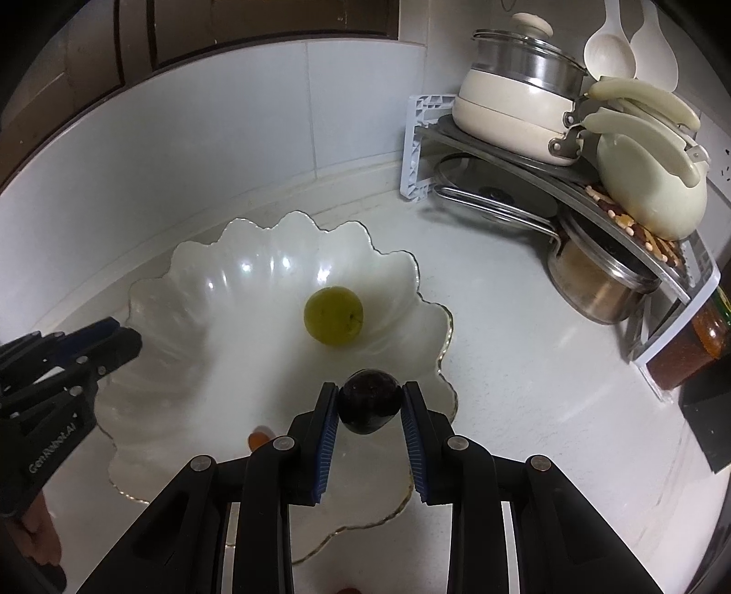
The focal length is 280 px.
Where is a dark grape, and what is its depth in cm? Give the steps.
Position in the image: (369, 405)
Edge pixels: (346, 379), (388, 421)
Span in the image = √((388 - 346)² + (421 - 379)²) = 59 px
Real span ≈ 2.4 cm
Distance = focal length · real span / span in the image = 280 · 2.4 / 59 = 11.4 cm
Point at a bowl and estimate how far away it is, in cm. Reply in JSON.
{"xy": [151, 293], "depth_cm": 20.6}
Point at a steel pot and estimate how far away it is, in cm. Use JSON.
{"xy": [599, 283], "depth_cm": 23.4}
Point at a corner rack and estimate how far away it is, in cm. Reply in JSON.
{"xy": [412, 145], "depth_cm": 31.3}
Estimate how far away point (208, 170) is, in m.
0.256
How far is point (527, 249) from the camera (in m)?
0.346
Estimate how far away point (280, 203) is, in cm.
33.9
